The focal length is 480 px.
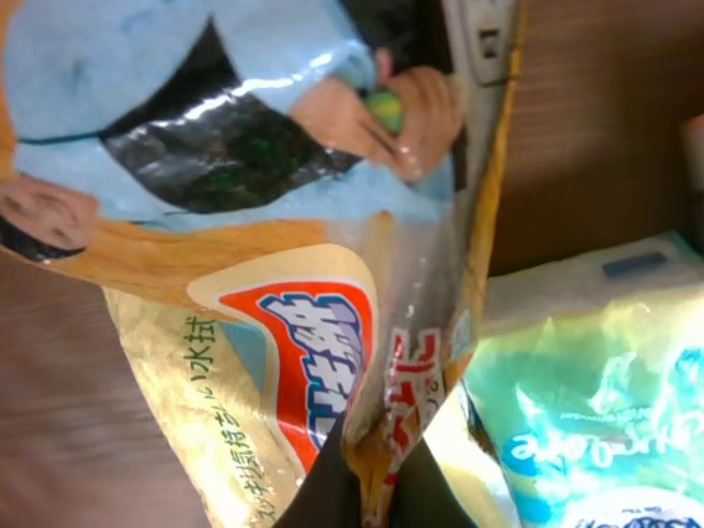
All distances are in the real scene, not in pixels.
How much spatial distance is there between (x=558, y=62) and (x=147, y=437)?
0.18 metres

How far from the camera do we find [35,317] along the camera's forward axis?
0.17 m

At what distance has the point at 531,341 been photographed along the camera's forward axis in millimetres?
99

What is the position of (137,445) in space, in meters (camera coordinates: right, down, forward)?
(-0.081, 0.069, 0.185)

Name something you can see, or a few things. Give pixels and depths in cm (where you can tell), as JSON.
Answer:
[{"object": "green packet", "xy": [599, 396], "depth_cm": 9.8}, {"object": "golden snack bag", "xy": [247, 308]}]

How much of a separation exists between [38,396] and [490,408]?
17.1 cm

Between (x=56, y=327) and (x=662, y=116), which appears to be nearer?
(x=662, y=116)

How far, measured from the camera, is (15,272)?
16.0cm

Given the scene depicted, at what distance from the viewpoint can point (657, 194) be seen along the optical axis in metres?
0.10

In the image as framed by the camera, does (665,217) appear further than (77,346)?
No

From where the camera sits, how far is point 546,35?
9.6 cm

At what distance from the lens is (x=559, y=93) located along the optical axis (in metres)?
0.10

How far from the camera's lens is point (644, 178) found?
103 millimetres

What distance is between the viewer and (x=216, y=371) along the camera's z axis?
0.14 meters

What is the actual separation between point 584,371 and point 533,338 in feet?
0.04

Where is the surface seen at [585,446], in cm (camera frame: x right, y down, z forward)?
(5.3, 4.1, 10.3)

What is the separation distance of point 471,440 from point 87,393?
0.463 ft

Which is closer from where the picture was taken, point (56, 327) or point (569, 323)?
point (569, 323)
